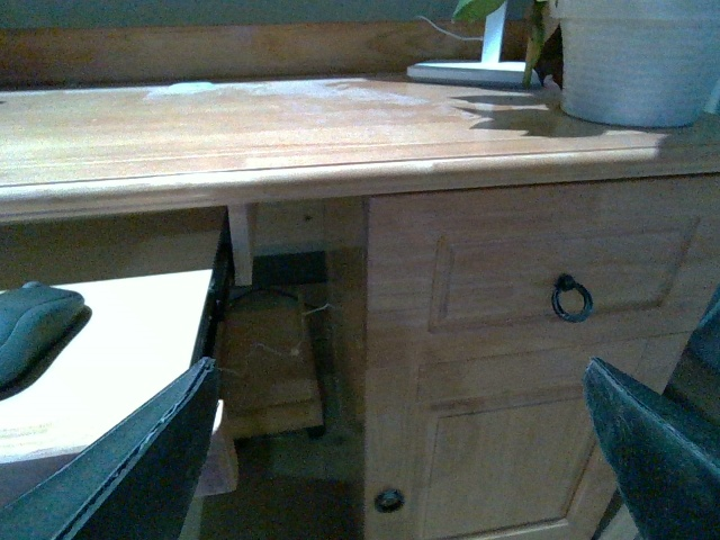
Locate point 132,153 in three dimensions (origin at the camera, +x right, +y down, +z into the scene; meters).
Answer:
(-0.191, -0.102, 0.372)

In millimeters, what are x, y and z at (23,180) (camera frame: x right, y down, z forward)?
(-241, -68, 317)

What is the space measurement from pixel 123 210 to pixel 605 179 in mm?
390

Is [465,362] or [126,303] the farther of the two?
[465,362]

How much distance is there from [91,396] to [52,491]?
8.21 inches

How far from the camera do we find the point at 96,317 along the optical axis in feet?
0.99

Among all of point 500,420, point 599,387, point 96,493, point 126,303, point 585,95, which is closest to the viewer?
point 96,493

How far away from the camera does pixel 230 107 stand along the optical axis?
1.769ft

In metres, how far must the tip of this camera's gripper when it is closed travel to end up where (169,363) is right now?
0.20

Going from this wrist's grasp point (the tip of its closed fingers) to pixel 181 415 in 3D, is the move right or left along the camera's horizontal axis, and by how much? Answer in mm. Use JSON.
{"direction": "left", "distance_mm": 41}

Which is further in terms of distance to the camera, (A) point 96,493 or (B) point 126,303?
(B) point 126,303

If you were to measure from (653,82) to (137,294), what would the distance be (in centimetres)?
48.4

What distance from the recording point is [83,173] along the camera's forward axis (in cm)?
32.7

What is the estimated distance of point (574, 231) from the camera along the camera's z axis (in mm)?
406

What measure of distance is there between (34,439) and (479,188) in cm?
33.1

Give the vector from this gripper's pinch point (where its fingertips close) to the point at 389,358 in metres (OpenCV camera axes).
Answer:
(0.022, 0.062, 0.357)

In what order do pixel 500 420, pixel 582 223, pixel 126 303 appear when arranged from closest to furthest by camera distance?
1. pixel 126 303
2. pixel 582 223
3. pixel 500 420

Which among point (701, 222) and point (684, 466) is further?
point (701, 222)

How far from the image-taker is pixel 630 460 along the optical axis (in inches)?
3.39

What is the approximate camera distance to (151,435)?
2.91 inches

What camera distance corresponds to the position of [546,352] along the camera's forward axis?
0.49m

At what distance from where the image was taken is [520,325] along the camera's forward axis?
459mm

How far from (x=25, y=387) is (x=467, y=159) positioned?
0.33m

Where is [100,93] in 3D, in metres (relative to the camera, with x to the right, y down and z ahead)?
(-0.382, -0.267, 0.653)

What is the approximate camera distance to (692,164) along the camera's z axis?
0.38 meters

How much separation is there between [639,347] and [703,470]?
20.27 inches

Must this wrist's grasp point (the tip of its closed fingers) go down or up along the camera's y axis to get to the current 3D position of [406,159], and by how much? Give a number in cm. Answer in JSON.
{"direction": "up", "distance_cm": 11.3}
